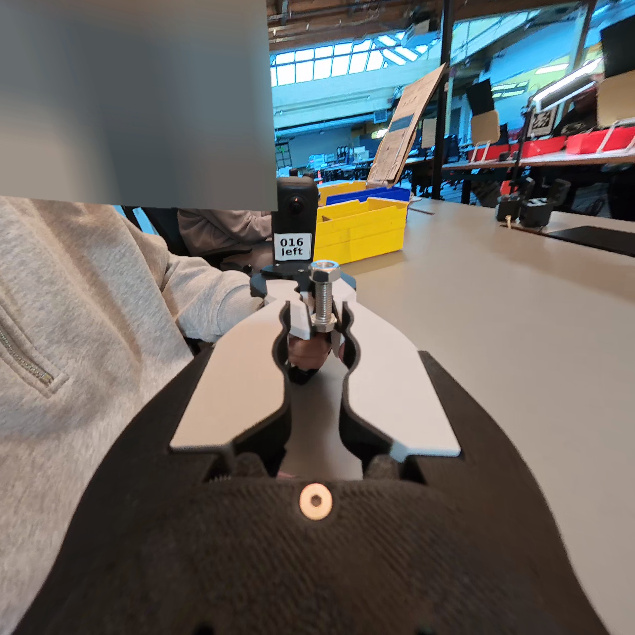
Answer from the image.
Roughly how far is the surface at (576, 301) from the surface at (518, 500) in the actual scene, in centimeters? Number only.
42.6

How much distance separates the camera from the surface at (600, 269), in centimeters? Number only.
41.5

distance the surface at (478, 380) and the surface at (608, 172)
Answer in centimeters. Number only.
225.6

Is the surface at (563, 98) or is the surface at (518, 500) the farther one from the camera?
surface at (563, 98)

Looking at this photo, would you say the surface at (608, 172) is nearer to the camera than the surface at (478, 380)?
No.

